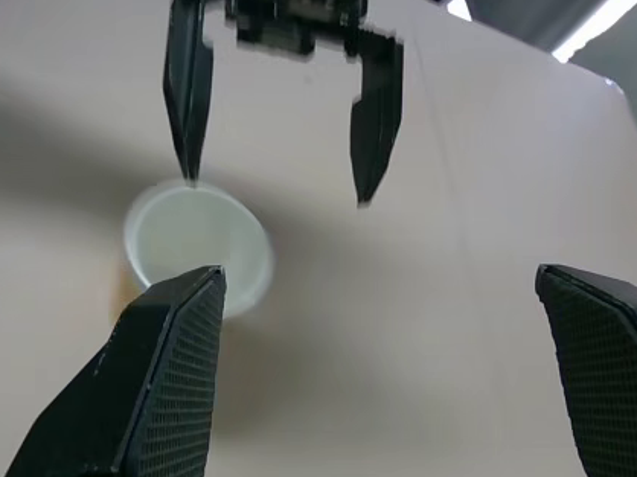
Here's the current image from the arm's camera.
Input: Work out how far the loose cup at <198, 244> is from the camera's viewpoint. Use a full sentence.
Output: The loose cup at <198, 244> is at a depth of 13.8 inches.
Input: So is the surface at <122, 451> further from the camera than 6 inches, would you say? Yes or no?
Output: No.
Input: Which is the far one, the surface at <575, 374> or the surface at <75, 441>? Use a full sentence.
Output: As for the surface at <575, 374> and the surface at <75, 441>, the farther away is the surface at <575, 374>.
Input: Camera-to-surface at <177, 287> range? Use a full sentence.
Output: The depth at the surface at <177, 287> is 3.5 inches.
